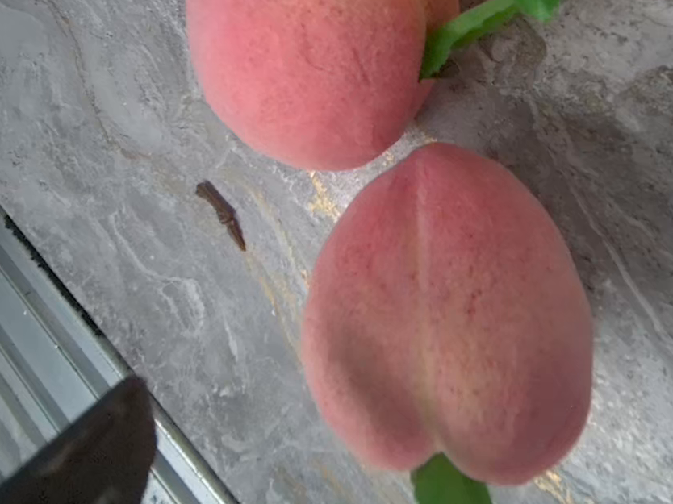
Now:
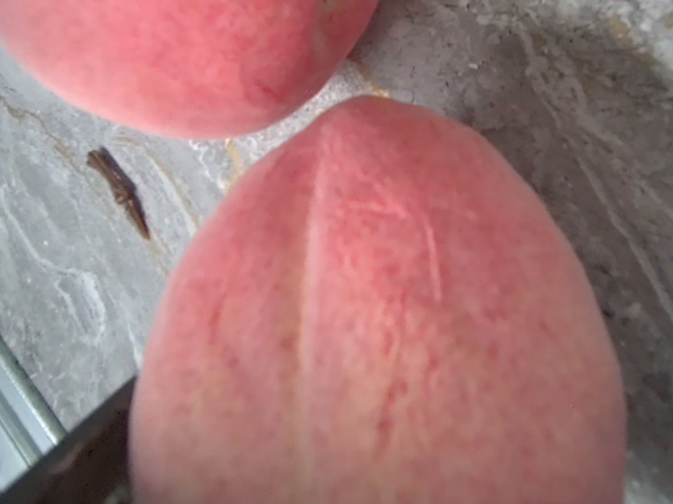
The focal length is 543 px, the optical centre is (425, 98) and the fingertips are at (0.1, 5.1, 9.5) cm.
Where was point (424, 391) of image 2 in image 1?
[490, 294]
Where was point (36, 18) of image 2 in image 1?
[265, 100]
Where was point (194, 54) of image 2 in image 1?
[351, 120]
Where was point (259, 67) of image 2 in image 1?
[382, 126]
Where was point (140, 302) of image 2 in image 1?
[235, 300]
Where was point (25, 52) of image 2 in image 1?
[247, 117]
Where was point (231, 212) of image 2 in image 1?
[369, 208]
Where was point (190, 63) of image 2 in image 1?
[348, 125]
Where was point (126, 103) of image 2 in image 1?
[302, 148]
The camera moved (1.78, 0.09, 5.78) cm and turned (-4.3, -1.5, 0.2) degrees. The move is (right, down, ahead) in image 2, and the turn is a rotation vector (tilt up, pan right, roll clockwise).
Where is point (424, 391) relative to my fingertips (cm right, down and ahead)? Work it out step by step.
Same point in image 1: (490, 294)
Lens distortion: small
Without the rotation = (490, 294) rotated by (4.3, 1.5, -0.2) degrees = (503, 249)
Shift in y = 249 - 391 = -142 px
Pixels from centre = 249 - 98 = 151 px
Depth = (focal length * move down - pixels from centre * move ahead) / shift = (543 * 0.09 - 151 * 5.78) / (-142) = (48.87 - 872.78) / (-142) = -823.91 / (-142) = 5.8 cm
Right of the camera ~ 0.0 cm
Down from the camera ~ 2.9 cm
From the fingertips = (right, down, depth) - fingertips = (0.0, 2.9, 5.8) - (0.1, 5.1, 9.5) = (-0.1, -2.2, -3.7) cm
Between the fingers? no
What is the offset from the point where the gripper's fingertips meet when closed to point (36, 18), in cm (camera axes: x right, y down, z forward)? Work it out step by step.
Same point in image 1: (265, 100)
Lens distortion: small
Without the rotation = (265, 100) rotated by (4.3, 1.5, -0.2) degrees = (280, 60)
Shift in x = 280 - 36 = 244 px
Pixels from centre = 280 - 425 = -145 px
Depth = (focal length * move right - pixels from centre * move ahead) / shift = (543 * 1.78 - (-145) * 5.78) / 244 = (966.54 - (-838.1)) / 244 = 1804.64 / 244 = 7.4 cm
Right of the camera = (x - centre x) * depth / focal length = (36 - 425) * 7.4 / 543 = -5.3 cm
Down from the camera = (y - centre y) * depth / focal length = (18 - 98) * 7.4 / 543 = -1.1 cm
From the fingertips = (right, down, depth) - fingertips = (-5.3, -1.1, 7.4) - (0.1, 5.1, 9.5) = (-5.4, -6.2, -2.1) cm
Between the fingers? no
